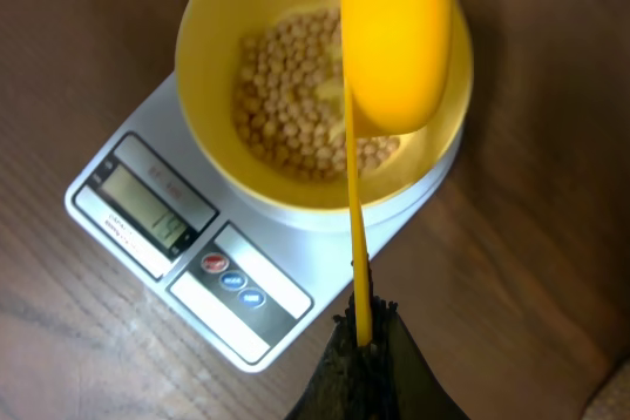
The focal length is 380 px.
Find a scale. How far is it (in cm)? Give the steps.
Position in the image: (242, 259)
Endpoints: (115, 134), (319, 314)
Apparent span = √((319 - 115)² + (314 - 134)²) = 272 px
Actual span ≈ 15.0 cm
Distance = focal length × actual span / apparent span = 380 × 15.0 / 272 = 21.0 cm
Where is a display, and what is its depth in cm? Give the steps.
Position in the image: (154, 216)
Endpoints: (109, 175), (177, 237)
Apparent span = √((177 - 109)² + (237 - 175)²) = 92 px
Actual span ≈ 5.1 cm
Distance = focal length × actual span / apparent span = 380 × 5.1 / 92 = 21.1 cm
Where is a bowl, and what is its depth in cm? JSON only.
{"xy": [218, 21], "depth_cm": 16.2}
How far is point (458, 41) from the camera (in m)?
0.155
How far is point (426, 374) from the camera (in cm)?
6.5
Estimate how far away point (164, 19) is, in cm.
22.8
